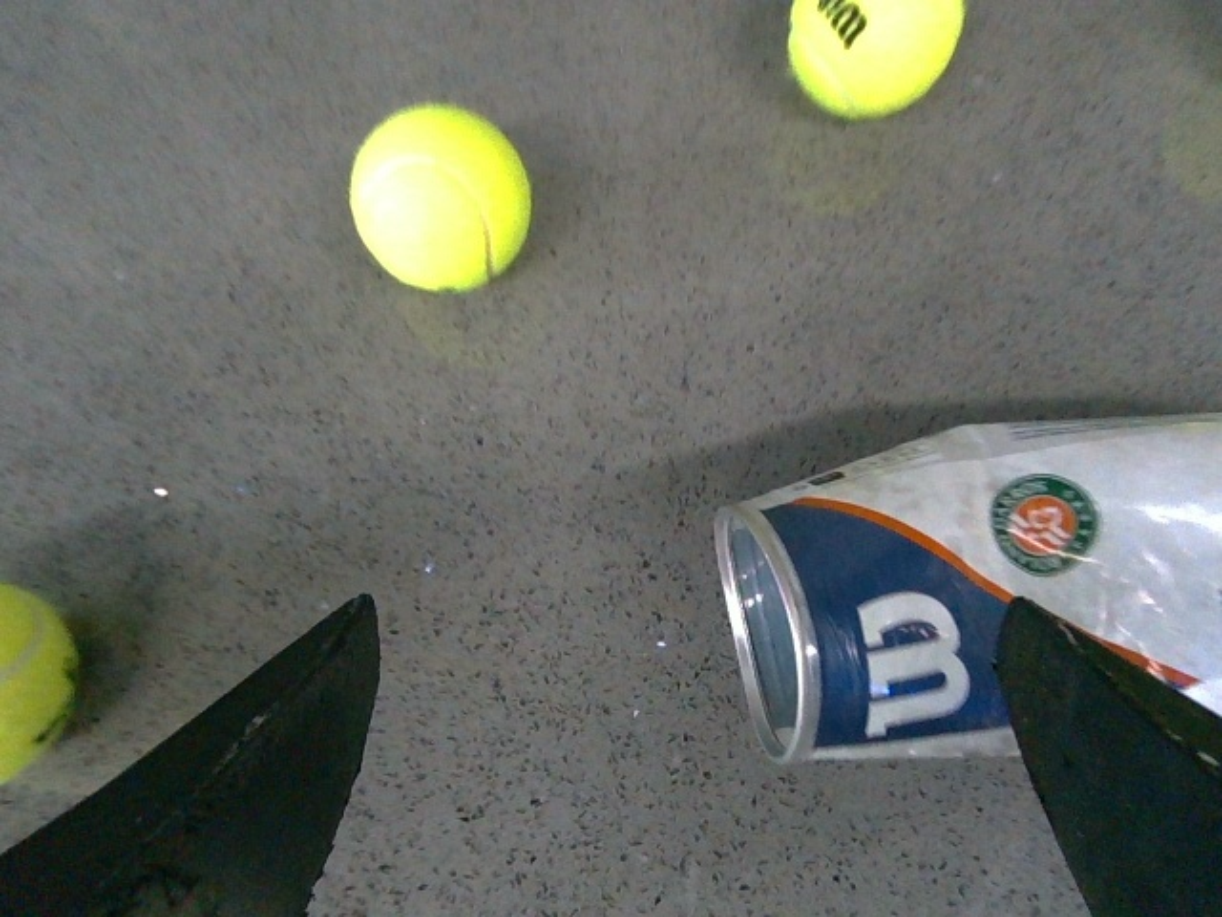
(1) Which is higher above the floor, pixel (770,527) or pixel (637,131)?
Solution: Pixel (770,527).
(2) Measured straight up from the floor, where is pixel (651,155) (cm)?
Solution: 0.0 centimeters.
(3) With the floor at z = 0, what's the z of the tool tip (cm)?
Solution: 16.7 centimeters.
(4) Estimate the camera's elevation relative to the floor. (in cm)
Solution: 27.0 centimeters.
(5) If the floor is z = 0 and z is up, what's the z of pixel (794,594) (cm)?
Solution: 7.7 centimeters.
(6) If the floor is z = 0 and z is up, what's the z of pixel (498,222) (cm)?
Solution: 3.5 centimeters.
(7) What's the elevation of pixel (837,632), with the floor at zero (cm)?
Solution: 7.8 centimeters.
